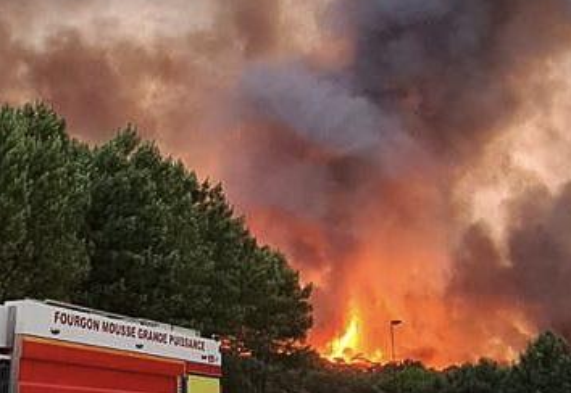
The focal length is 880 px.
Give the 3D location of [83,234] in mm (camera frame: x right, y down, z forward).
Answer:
(-7870, 1479, 33735)

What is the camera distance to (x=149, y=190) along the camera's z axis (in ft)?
117

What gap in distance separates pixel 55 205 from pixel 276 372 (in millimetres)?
32589

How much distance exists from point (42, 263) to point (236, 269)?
68.7 ft

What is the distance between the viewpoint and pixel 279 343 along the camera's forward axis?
194 feet

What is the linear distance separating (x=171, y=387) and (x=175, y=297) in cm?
2067

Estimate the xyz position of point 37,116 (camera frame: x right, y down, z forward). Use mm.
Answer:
(-9820, -3153, 34510)

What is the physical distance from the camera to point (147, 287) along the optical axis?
34554 mm

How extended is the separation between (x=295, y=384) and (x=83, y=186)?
120ft

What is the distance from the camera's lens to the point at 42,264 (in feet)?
90.3

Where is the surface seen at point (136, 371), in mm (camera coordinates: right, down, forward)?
(-2238, 2623, 12973)

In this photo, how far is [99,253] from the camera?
34077 mm

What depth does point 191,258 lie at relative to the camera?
36.8 m

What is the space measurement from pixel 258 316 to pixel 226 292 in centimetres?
1052

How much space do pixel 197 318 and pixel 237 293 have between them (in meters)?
7.75

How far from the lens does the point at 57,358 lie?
36.7ft

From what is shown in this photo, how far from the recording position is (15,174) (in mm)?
27090
